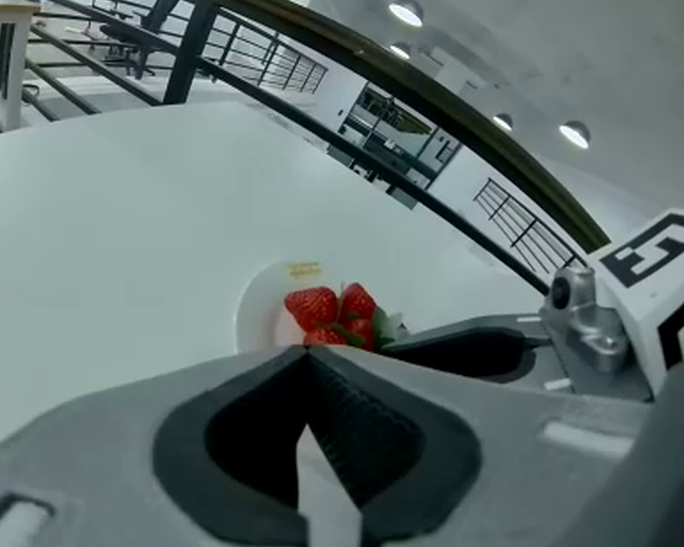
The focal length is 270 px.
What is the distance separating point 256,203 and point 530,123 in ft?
26.727

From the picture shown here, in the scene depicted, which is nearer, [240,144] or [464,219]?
[240,144]

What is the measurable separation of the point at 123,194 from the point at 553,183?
81.6cm

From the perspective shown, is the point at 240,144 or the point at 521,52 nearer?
the point at 240,144

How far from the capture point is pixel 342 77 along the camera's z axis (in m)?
6.131

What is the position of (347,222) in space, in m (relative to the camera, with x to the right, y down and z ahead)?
(0.008, -0.067, 0.352)

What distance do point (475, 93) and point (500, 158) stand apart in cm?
698.7

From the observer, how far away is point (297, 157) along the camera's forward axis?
0.416 metres

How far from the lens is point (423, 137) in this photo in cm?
711.4

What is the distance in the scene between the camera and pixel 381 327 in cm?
18.5

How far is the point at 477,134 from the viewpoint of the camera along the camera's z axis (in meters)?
0.521

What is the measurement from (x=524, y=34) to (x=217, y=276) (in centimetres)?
603.0

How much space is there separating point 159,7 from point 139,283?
2940mm

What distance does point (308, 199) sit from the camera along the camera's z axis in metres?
0.335

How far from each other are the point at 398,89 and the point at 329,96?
7519 mm

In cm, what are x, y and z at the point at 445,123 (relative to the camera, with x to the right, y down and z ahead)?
(24.1, -32.4, 52.6)

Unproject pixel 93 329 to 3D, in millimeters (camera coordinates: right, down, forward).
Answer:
(-128, 37, 109)

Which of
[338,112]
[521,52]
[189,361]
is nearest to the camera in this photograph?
[189,361]

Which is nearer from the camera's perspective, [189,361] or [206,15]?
[189,361]

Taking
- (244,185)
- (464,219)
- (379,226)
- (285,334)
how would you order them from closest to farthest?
(285,334) < (244,185) < (379,226) < (464,219)

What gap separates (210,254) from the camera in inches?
7.49

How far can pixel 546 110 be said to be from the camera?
16.523 ft

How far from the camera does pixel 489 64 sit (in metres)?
4.740
